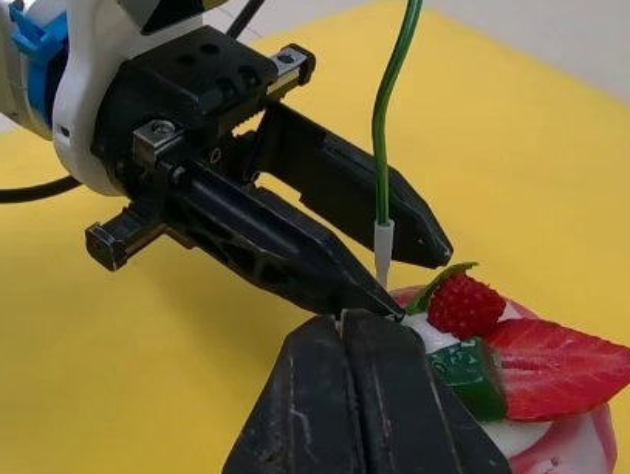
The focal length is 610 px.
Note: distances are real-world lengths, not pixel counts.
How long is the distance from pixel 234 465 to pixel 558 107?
1.297 feet

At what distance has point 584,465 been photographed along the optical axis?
149 millimetres

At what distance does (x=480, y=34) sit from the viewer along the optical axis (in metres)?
0.493

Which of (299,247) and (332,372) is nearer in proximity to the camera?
(332,372)

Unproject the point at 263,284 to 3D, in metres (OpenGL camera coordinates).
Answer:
(-0.014, -0.013, -0.168)

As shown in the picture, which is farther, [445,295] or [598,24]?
[598,24]

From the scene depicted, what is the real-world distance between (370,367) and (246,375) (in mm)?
182

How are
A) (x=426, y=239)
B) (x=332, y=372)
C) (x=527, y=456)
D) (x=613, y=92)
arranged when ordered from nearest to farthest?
1. (x=332, y=372)
2. (x=527, y=456)
3. (x=426, y=239)
4. (x=613, y=92)

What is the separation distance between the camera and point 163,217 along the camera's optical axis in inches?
7.33

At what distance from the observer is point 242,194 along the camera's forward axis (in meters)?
0.170

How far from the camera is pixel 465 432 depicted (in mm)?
68

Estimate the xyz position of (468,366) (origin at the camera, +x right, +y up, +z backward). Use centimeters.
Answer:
(3.7, -3.1, -14.5)

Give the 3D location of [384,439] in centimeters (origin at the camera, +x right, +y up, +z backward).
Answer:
(0.7, -2.2, -6.4)

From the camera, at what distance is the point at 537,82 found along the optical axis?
432mm

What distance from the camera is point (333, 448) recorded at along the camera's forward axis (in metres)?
0.063

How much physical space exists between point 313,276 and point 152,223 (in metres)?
0.059

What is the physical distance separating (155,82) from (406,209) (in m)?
0.085

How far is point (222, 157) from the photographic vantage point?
19.9 cm

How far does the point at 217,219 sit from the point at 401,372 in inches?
4.08

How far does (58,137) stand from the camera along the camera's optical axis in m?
0.187

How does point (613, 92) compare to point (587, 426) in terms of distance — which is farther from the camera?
point (613, 92)

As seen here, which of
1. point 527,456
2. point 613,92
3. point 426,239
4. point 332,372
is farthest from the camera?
point 613,92

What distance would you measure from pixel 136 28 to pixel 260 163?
0.204ft
